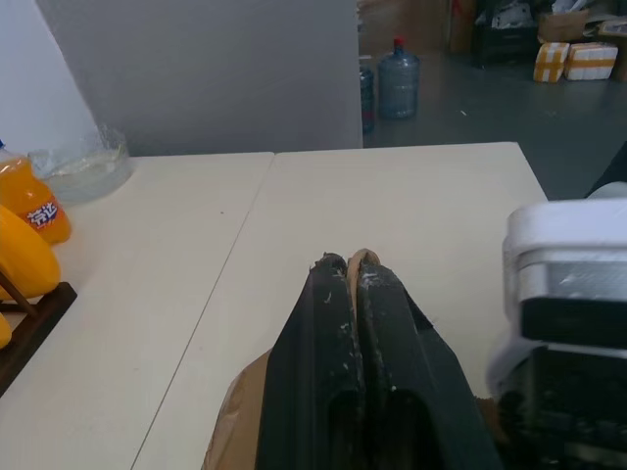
<question>How far into the scene is pixel column 55, row 245, counting from the camera? [millimeters] Number only.</question>
<answer>530</answer>
<question>is the camera less than 55 millimetres away from pixel column 367, row 297</question>
<answer>No.</answer>
<question>Can you tell how far pixel column 107, row 392 is from the camera? [millimeters] Number only.</question>
<answer>345</answer>
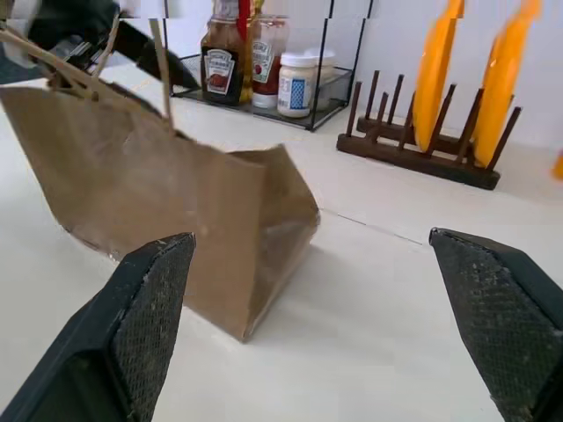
<question>How far into the scene is pixel column 419, row 105, counting from the camera? [millimeters] Number only.</question>
<answer>470</answer>
<question>is the camera less than 370 millimetres away from pixel column 309, row 374</question>
<answer>Yes.</answer>
<question>Can you tell how far pixel column 156, row 345 is from the camera? [millimeters] Number only.</question>
<answer>74</answer>
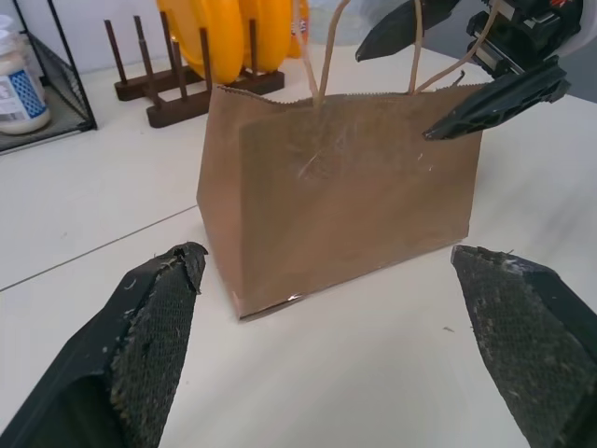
<question>How far into the scene is pixel column 506, row 337, counting from the camera? [millimeters] Number only.</question>
<answer>78</answer>
<question>is the camera less than 500 millimetres away from pixel column 376, row 181</question>
<answer>Yes.</answer>
<question>Can you tell how far pixel column 258, row 372 is from the camera? [millimeters] Number only.</question>
<answer>231</answer>
